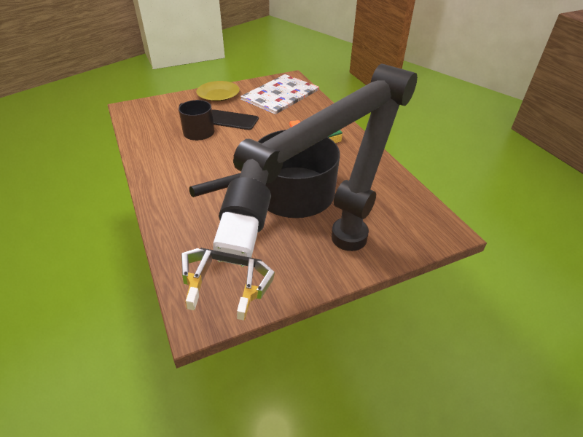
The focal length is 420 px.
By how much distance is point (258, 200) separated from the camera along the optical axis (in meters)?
0.625

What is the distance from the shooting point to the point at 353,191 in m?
0.801

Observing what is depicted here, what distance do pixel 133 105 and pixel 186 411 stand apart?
98.0 centimetres

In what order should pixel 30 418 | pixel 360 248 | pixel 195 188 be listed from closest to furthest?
1. pixel 195 188
2. pixel 360 248
3. pixel 30 418

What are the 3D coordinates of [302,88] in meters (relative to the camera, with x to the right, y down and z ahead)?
(0.036, -0.441, 1.411)

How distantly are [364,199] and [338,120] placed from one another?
6.47 inches

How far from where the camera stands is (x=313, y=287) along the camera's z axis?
0.807 meters

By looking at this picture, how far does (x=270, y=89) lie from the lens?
4.607 ft

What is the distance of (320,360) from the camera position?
141.1 cm

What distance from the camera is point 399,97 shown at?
0.719 m

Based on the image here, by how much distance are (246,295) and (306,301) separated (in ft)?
0.833

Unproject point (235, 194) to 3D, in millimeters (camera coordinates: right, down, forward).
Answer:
(-83, -35, 622)

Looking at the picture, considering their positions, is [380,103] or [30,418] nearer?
[380,103]

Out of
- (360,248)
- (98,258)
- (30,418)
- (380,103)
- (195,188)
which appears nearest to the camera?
(380,103)

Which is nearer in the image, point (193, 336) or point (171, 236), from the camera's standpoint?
point (193, 336)

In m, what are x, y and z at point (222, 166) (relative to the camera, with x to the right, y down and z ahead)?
(-0.182, -0.137, 1.097)

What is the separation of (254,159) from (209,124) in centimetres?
55.1

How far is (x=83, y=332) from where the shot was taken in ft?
4.864

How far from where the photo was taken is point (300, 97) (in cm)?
136.6

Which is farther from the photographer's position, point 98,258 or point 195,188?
point 98,258

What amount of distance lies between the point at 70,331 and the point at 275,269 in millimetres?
1039

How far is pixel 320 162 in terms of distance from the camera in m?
1.051

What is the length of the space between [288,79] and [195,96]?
0.329m
